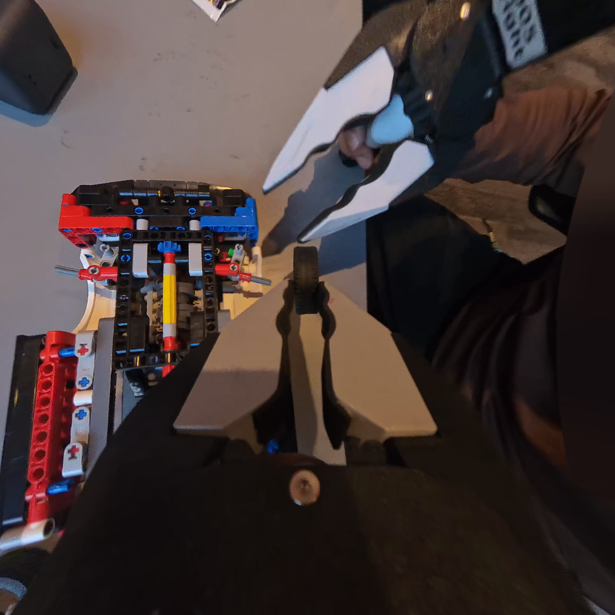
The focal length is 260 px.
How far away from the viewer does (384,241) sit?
0.393 metres

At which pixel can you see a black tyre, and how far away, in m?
(305, 279), 0.144 m

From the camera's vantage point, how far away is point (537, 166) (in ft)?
0.978

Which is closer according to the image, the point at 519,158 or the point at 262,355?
the point at 262,355

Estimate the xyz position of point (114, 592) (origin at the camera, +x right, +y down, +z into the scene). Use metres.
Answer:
(-0.029, 0.042, 0.038)

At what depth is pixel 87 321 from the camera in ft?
0.574

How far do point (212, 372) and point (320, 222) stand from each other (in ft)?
0.405

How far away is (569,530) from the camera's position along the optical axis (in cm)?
23.3

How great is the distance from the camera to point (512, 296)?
0.341 m

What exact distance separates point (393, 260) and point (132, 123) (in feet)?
1.107

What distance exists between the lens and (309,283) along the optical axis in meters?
0.144

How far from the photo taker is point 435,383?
7.6 cm

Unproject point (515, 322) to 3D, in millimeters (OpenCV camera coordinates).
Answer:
(242, 18, 300)

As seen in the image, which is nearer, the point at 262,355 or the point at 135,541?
the point at 135,541

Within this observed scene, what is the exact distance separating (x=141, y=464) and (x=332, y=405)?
4.6cm

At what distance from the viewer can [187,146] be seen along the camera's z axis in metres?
0.233

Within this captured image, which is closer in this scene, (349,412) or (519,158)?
(349,412)

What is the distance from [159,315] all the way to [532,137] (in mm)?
395
